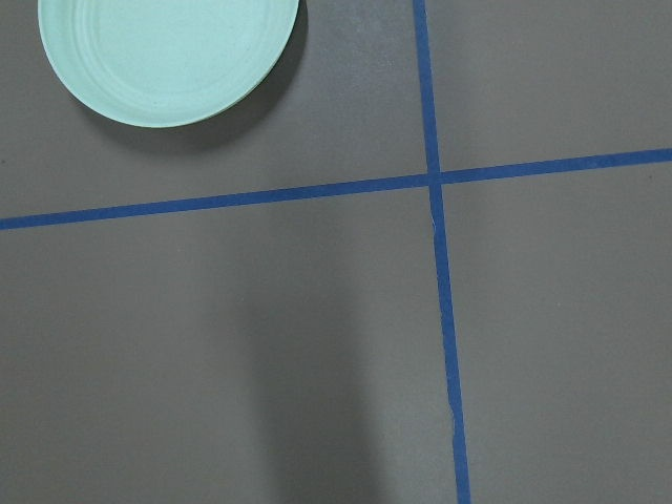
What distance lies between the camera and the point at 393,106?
16.07 inches

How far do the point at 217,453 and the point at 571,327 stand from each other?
0.310 metres

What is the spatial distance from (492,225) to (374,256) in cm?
10.0

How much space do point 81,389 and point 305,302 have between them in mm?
215

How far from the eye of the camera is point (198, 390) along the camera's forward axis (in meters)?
0.416

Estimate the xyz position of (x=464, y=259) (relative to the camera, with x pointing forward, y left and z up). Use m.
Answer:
(0.396, -0.105, -0.008)

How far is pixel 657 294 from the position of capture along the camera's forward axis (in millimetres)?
379

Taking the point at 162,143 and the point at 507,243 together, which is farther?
the point at 162,143

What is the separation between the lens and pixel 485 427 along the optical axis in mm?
389

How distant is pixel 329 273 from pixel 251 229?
0.077m

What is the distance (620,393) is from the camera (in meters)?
0.379

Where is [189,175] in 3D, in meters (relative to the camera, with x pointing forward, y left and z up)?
(0.425, 0.129, 0.065)

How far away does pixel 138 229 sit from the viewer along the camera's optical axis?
42.9 centimetres

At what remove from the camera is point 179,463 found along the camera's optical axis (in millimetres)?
415

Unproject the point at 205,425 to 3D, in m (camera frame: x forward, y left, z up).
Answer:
(0.414, 0.112, -0.150)

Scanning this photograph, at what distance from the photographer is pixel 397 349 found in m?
0.399

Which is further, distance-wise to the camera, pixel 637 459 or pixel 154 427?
pixel 154 427

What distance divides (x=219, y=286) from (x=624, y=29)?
0.395 meters

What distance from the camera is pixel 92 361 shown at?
42.8 centimetres

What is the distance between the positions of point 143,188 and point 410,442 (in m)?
0.315

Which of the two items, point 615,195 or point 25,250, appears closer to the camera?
point 615,195
